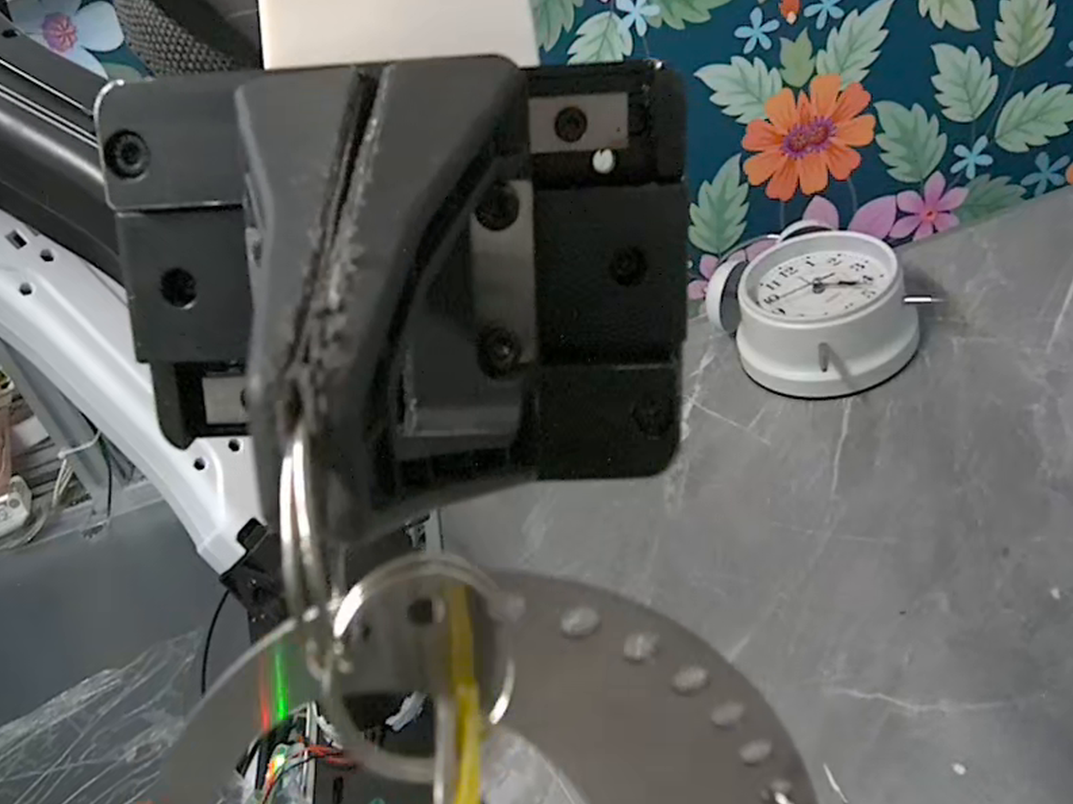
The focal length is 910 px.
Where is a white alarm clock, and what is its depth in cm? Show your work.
Location: (823, 297)
Edge pixels: (778, 241), (864, 389)
Size in pixels = sqrt((864 - 778)^2 + (389 - 241)^2) = 171 px
Real size: about 11.7 cm
Depth = focal length * real size / size in pixels = 910 * 11.7 / 171 = 62.3 cm
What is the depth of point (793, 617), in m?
0.479
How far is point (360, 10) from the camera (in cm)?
16.0
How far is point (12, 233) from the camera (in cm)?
40.9
